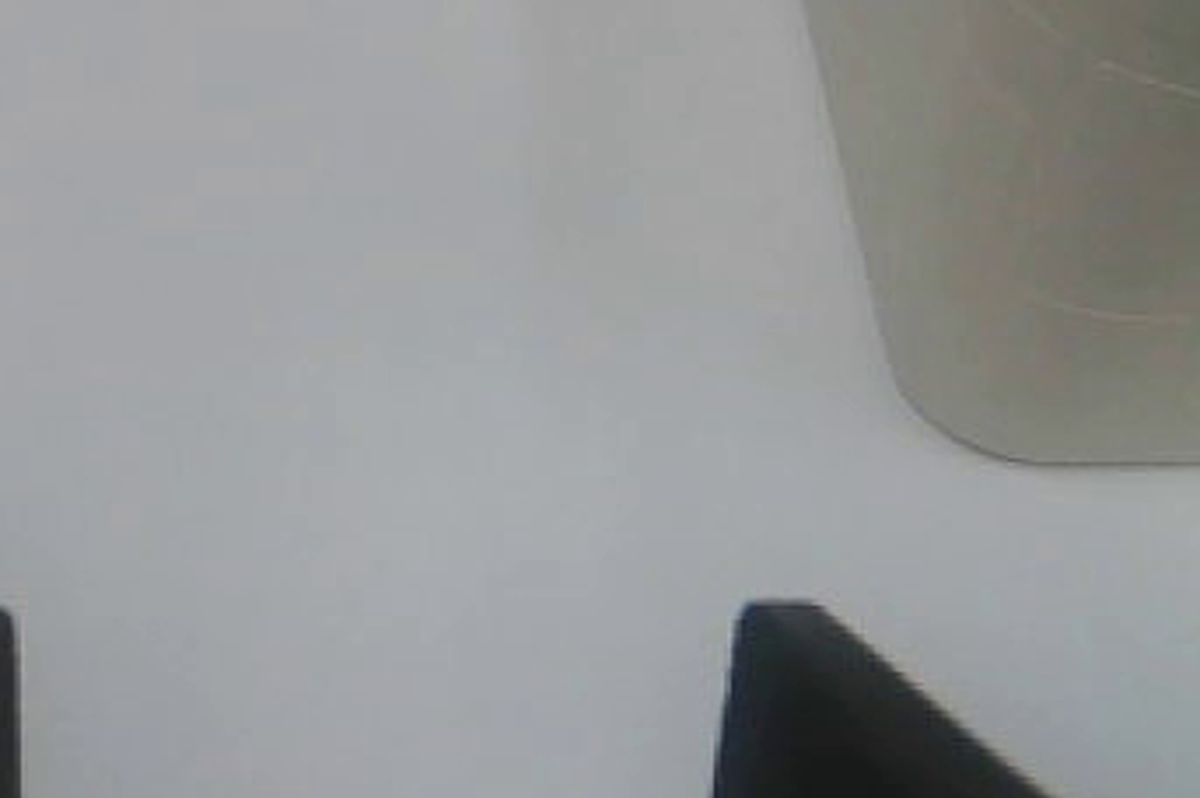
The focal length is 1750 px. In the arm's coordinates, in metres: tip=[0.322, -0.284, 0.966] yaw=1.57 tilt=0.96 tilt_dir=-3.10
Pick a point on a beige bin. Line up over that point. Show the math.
Beige bin: at (1135, 54)
Going straight down, the gripper lands: below the picture
Gap right in the picture ≈ 0.133 m
Gap up in the picture ≈ 0.163 m
Picture right, in the arm's axes = (cos(yaw), sin(yaw)) = (cos(1.57), sin(1.57)) = (0.001, 1.000)
Picture up, in the arm's axes = (-sin(yaw), cos(yaw)) = (-1.000, 0.001)
Move = gap right × picture right + gap up × picture up = 0.133 × (0.001, 1.000) + 0.163 × (-1.000, 0.001) = (-0.163, 0.133) m
Goal = tip + move = (0.322, -0.284) + (-0.163, 0.133) = (0.159, -0.151) m
Distance to move = √((-0.163)² + 0.133²) = 0.210 m
Already lined up (within 0.02 m)? 0.210 ≥ 0.02, so no
